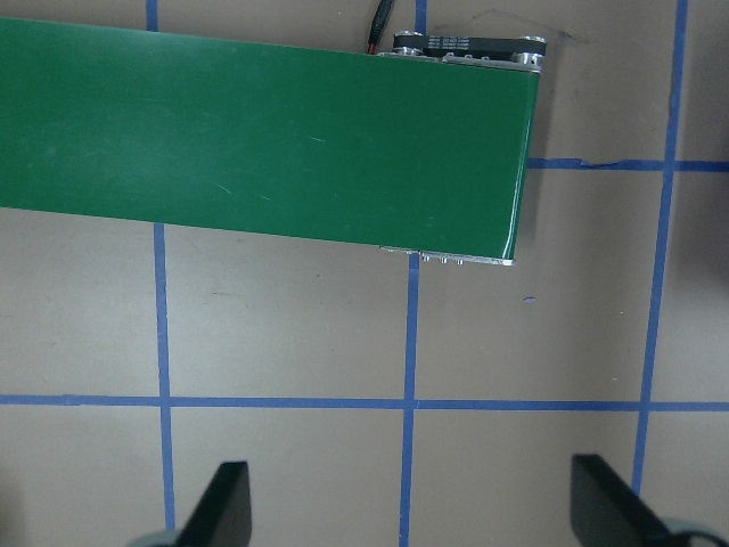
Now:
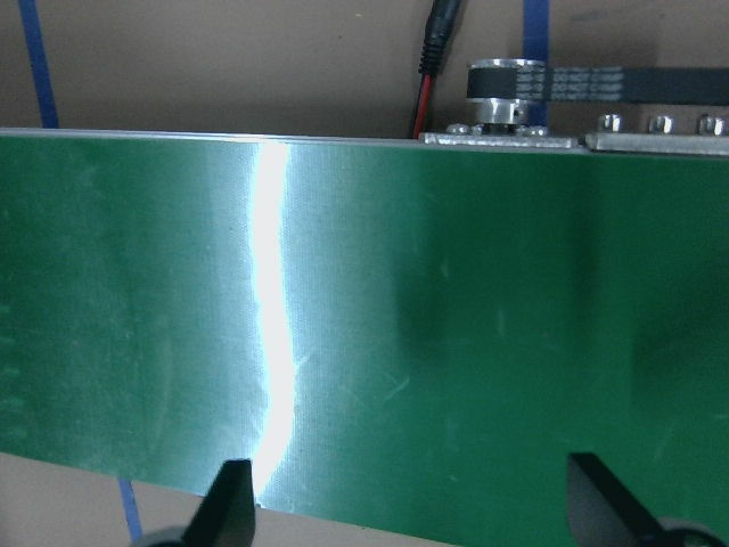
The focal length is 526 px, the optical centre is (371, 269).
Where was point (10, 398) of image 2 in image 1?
[140, 183]
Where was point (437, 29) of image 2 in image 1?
[378, 22]
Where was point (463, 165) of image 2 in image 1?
[395, 65]
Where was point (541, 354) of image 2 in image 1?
[424, 147]
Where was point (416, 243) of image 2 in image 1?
[375, 97]
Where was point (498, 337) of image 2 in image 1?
[407, 140]
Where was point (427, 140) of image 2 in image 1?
[381, 55]
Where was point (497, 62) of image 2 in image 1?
[406, 32]
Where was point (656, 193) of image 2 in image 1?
[466, 80]
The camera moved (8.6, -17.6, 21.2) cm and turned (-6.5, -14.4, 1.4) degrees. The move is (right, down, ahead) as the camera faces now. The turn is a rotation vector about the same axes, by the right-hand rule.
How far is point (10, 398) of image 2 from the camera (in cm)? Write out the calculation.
Same point in image 1: (140, 183)
Lens distortion: small
With the camera's turn undone = (140, 183) rotated by (6.5, 14.4, -1.4) degrees = (279, 133)
Shift in x = 279 - 10 = 269 px
Pixels from centre = 279 - 371 = -92 px
Depth = (focal length · move right - pixels from centre · move ahead) / shift = (526 · 8.6 - (-92) · 21.2) / 269 = (4523.6 - (-1950.4)) / 269 = 6474 / 269 = 24.1 cm
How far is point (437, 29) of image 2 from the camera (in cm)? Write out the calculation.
Same point in image 1: (378, 22)
Lens distortion: small
With the camera's turn undone = (378, 22) rotated by (6.5, 14.4, -1.4) degrees = (511, -68)
Shift in y = -68 - 29 = -97 px
Pixels from centre = -68 - 269 = -337 px
Depth = (focal length · move down - pixels from centre · move ahead) / shift = (526 · (-17.6) - (-337) · 21.2) / (-97) = (-9257.6 - (-7144.4)) / (-97) = -2113.2 / (-97) = 21.8 cm
